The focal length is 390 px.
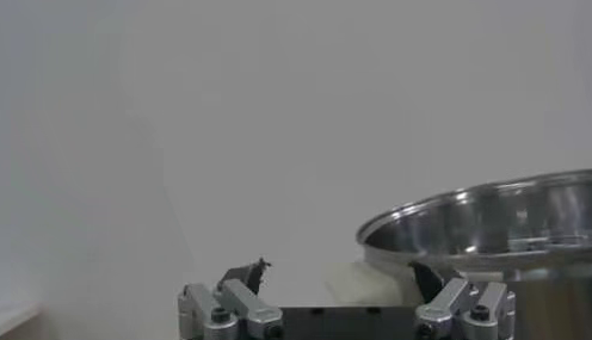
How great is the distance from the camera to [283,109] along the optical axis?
24.74 inches

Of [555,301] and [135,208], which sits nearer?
[555,301]

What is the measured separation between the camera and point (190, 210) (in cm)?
64.5

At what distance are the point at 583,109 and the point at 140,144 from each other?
2.363ft

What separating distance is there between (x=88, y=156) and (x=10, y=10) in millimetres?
242

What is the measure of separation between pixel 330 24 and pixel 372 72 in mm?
100

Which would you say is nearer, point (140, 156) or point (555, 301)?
point (555, 301)

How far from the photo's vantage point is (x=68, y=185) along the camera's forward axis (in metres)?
0.640

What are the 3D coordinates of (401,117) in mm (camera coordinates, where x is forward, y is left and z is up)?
(626, -171, 84)

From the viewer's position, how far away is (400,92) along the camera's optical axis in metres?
0.622

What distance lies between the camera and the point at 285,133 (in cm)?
63.2

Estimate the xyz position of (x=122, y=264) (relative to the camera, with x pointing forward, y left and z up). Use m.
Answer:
(0.654, 0.283, -0.154)

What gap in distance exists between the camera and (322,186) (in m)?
0.639

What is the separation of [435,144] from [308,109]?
0.700 feet

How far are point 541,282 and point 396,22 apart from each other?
1.652ft

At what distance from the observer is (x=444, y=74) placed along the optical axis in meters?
0.618

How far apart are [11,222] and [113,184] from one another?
0.175 m

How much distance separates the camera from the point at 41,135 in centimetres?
63.2

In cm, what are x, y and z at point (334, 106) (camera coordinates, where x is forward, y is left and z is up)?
(62.7, -6.3, 10.0)

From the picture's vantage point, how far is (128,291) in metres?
0.658
